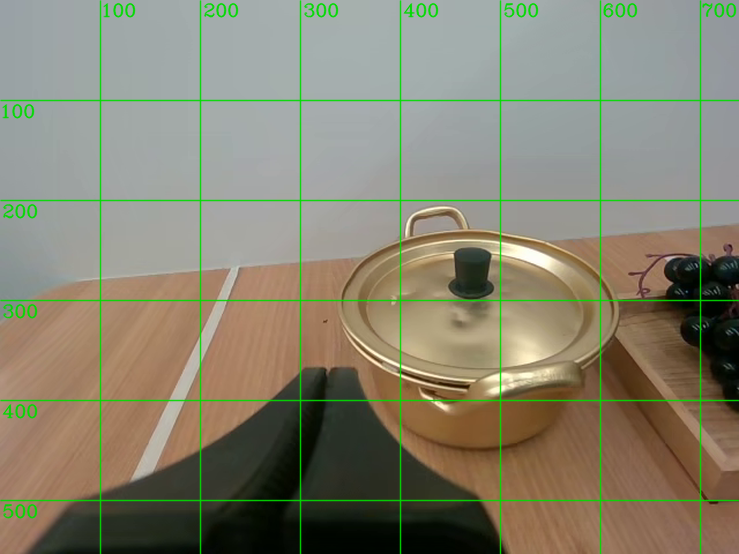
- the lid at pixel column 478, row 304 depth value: 0.26 metres
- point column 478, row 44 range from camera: 0.39 metres
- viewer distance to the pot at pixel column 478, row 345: 0.24 metres
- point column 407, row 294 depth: 0.28 metres
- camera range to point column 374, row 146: 0.43 metres
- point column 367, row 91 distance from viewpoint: 0.41 metres
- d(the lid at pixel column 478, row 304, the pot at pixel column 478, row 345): 0.03 metres
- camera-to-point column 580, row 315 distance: 0.26 metres
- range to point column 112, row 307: 0.44 metres
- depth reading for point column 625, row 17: 0.38 metres
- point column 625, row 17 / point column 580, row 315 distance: 0.29 metres
